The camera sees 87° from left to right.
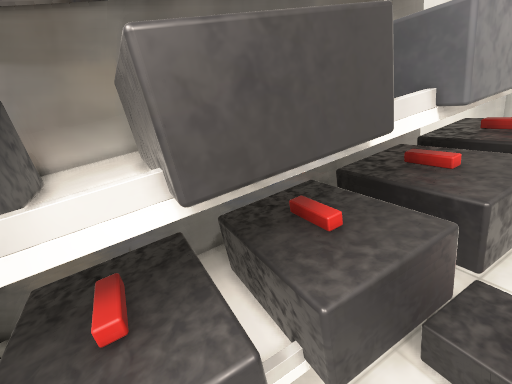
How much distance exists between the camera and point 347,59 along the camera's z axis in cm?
45.5

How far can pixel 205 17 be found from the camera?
1.115 feet

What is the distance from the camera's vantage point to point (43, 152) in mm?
934

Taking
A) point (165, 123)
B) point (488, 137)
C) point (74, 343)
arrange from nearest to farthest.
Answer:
1. point (165, 123)
2. point (74, 343)
3. point (488, 137)

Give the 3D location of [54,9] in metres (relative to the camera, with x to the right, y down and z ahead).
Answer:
(-0.645, -0.584, 0.861)

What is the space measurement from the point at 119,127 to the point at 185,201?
80.9 cm

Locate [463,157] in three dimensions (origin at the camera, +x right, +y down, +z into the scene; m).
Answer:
(0.862, -0.143, 1.117)

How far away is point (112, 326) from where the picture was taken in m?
0.552

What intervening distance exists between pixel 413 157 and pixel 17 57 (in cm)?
148.0

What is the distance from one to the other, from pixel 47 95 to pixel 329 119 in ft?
3.137

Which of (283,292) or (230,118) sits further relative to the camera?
(283,292)

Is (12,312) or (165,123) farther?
(12,312)

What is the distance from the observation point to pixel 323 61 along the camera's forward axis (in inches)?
17.07

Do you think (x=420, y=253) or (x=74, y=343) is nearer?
(x=74, y=343)

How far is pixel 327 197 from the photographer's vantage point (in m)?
1.015

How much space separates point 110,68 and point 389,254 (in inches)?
42.60

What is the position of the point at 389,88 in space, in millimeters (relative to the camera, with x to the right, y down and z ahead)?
(257, -199, 518)

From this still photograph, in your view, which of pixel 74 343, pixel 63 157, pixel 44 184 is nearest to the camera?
pixel 74 343

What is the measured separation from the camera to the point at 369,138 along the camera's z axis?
526 millimetres

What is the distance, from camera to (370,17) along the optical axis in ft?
1.499

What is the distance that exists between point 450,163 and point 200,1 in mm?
1150

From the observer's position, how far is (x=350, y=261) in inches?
25.81

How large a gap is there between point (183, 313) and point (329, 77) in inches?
22.25
